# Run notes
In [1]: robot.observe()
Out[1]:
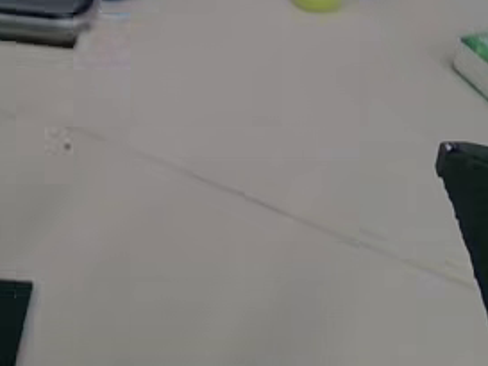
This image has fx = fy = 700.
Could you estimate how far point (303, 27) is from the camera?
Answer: 52.1 centimeters
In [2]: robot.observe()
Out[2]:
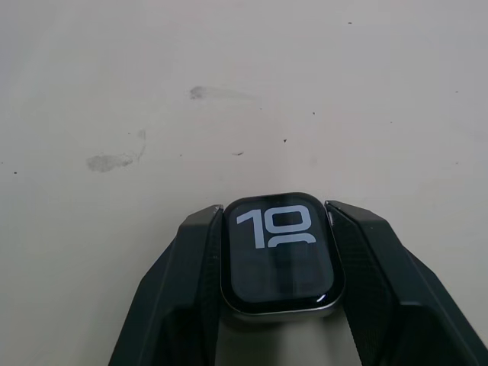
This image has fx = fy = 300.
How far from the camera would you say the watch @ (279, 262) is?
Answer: 8.5 centimeters
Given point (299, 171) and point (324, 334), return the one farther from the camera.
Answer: point (299, 171)
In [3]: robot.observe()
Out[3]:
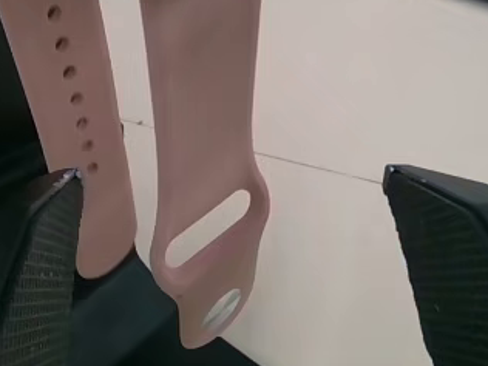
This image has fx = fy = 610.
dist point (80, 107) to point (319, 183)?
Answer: 17.8 centimeters
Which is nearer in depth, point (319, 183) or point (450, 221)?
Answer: point (450, 221)
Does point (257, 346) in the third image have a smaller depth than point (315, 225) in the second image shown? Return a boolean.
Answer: false
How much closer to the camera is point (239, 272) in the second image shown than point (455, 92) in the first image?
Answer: 40.4 centimeters
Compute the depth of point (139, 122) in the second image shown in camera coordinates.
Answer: 14.5 centimeters
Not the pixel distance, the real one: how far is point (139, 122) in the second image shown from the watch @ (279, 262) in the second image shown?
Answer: 10.0 centimeters
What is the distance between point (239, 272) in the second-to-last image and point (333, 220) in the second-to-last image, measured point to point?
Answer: 3.3 centimeters
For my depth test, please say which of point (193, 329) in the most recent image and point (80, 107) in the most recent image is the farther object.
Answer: point (193, 329) in the most recent image
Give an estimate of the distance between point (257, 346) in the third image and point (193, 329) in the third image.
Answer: 5.0 centimeters
